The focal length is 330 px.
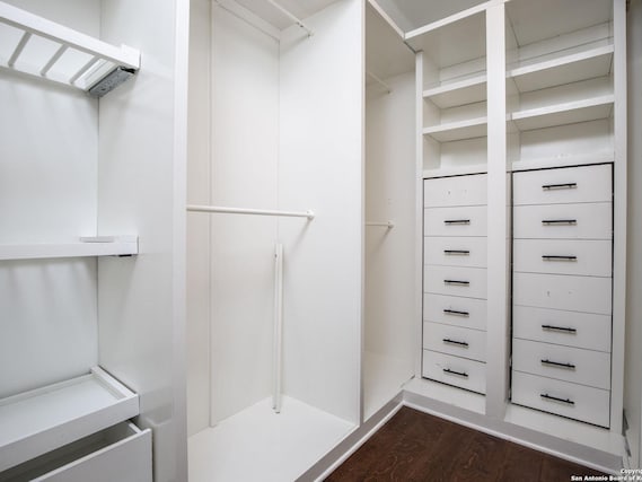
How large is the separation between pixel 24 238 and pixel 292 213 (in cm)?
102

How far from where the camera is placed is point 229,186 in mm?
1702

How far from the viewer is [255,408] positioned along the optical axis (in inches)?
70.8

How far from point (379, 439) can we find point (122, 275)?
145 cm

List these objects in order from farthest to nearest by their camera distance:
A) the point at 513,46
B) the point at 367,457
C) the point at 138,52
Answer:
1. the point at 513,46
2. the point at 367,457
3. the point at 138,52

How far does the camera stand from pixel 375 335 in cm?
274

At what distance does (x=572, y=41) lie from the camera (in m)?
2.03

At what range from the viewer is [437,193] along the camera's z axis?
2156mm

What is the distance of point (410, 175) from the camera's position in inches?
99.4

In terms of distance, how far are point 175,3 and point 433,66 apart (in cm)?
198

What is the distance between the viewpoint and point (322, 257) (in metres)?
1.76

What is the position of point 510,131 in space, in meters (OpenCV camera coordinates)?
(1.06, -0.62, 1.92)

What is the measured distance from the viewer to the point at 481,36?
2076 mm

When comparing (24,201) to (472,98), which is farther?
(472,98)

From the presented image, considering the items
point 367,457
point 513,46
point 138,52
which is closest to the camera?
point 138,52

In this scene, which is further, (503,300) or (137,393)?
(503,300)

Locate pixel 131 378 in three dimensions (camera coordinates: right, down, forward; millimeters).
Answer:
(-646, 468, 1101)

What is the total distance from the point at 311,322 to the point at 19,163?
1.40 m

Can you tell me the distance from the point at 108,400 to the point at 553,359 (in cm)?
209

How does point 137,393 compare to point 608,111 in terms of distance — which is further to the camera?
point 608,111

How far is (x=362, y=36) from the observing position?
1.62 metres

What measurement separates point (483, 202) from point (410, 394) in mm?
1235

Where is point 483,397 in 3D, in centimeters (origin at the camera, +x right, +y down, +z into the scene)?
(95, 92, 199)
